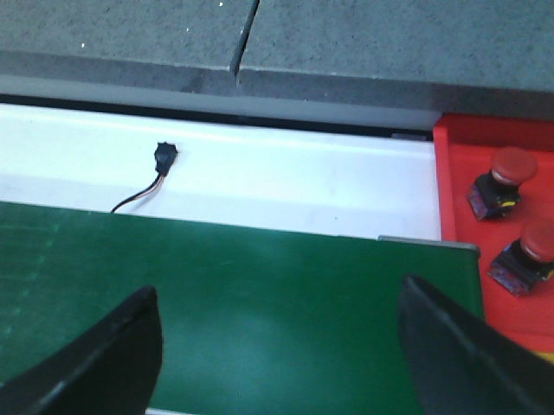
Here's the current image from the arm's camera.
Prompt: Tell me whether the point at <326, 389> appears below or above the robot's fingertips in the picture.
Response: below

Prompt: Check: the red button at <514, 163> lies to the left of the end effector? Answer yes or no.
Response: no

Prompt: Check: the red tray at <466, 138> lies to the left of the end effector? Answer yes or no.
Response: no

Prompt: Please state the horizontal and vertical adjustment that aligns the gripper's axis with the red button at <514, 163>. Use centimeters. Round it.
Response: 20 centimeters right and 3 centimeters down

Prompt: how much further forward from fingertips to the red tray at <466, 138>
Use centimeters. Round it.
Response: 37 centimeters

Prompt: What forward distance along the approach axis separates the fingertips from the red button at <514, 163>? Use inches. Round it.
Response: 10 inches

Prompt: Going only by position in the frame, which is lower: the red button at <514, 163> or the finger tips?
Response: the finger tips

